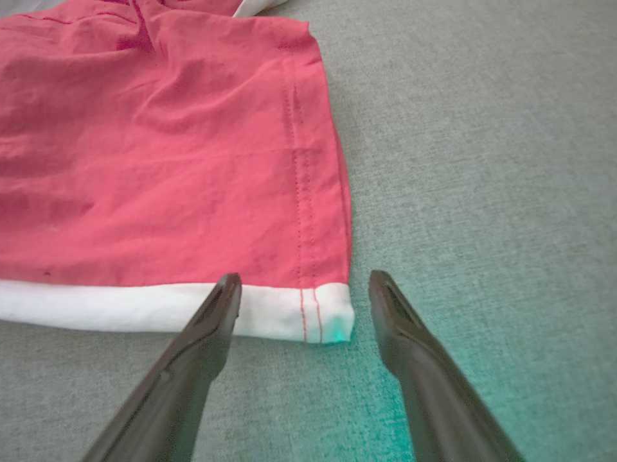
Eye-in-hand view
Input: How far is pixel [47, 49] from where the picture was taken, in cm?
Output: 17.0 cm.
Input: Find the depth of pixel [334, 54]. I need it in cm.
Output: 19.3 cm.
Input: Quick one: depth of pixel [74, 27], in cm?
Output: 18.0 cm.
